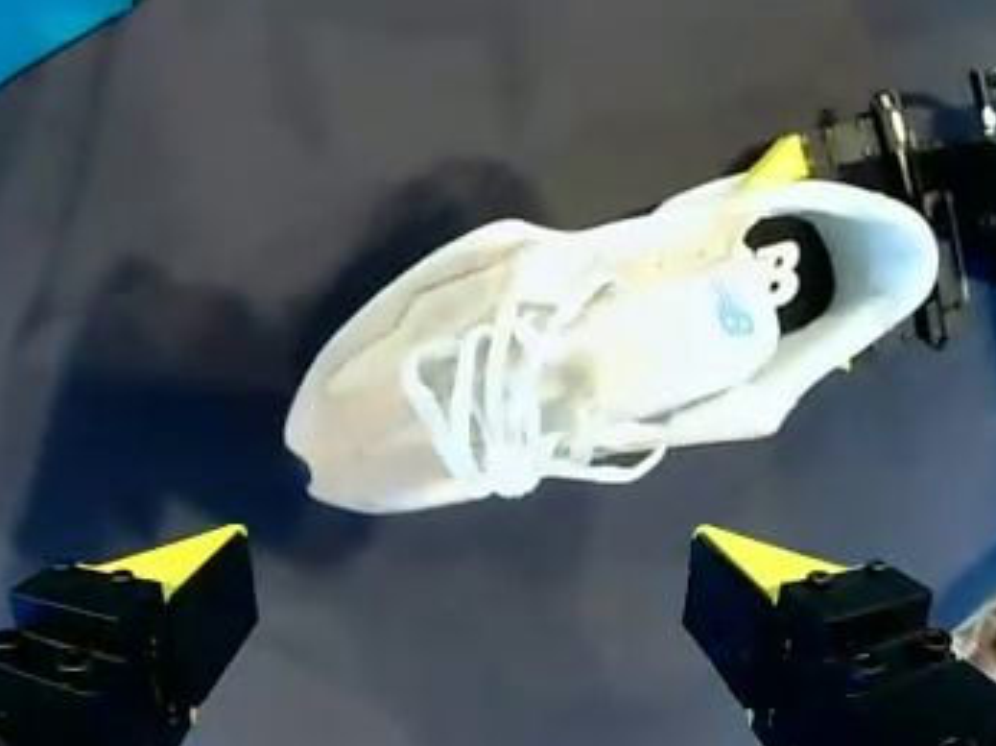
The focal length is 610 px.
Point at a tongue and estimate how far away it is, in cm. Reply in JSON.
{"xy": [660, 349], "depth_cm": 21.1}
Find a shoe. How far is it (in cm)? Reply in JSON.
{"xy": [539, 352], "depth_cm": 20.9}
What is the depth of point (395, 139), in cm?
28.2
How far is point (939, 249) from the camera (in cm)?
23.6
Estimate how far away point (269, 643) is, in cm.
29.9
